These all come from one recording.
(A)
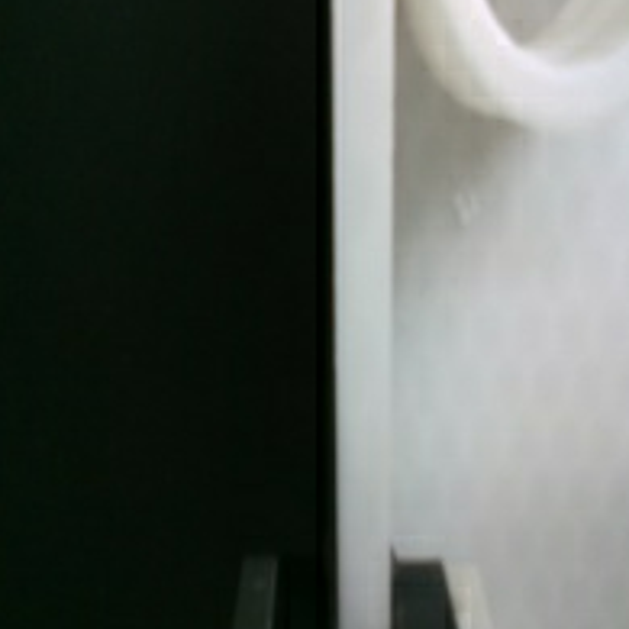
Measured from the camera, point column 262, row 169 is 3.5 inches away.
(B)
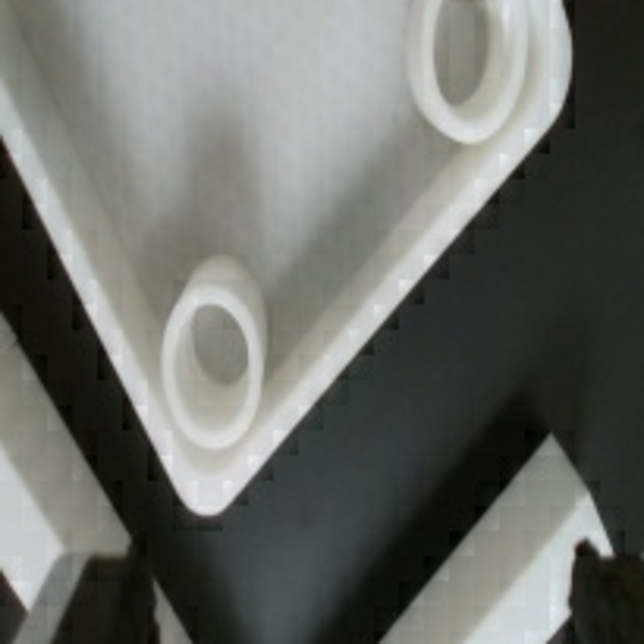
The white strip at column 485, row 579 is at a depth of 7.5 inches.
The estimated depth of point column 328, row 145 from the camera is 7.1 inches.
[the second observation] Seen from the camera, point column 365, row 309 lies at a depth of 6.4 inches.
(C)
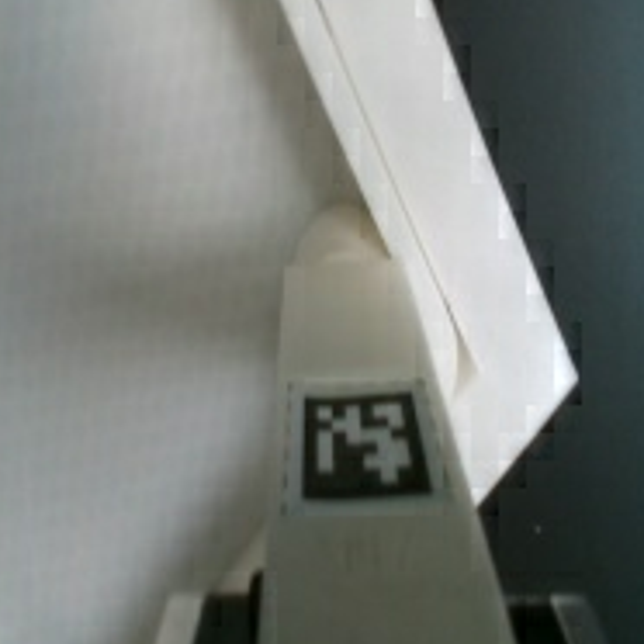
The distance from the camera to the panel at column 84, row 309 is 6.8 inches.
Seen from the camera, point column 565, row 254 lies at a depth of 6.8 inches.
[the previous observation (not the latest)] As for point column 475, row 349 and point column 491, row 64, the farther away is point column 475, row 349.
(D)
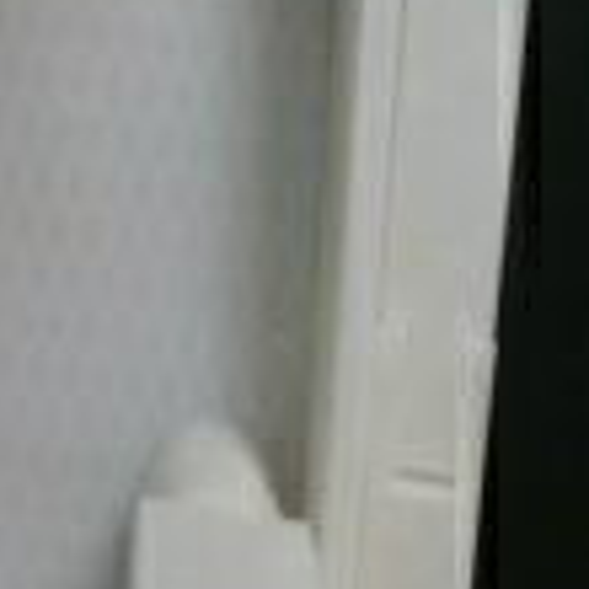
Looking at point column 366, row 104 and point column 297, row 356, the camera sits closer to point column 366, row 104.
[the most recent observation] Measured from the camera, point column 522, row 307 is 7.4 inches away.
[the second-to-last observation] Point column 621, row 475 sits 7.5 inches from the camera.
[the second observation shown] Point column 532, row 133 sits 6.1 inches from the camera.
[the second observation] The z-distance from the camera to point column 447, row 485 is 8.1 inches.
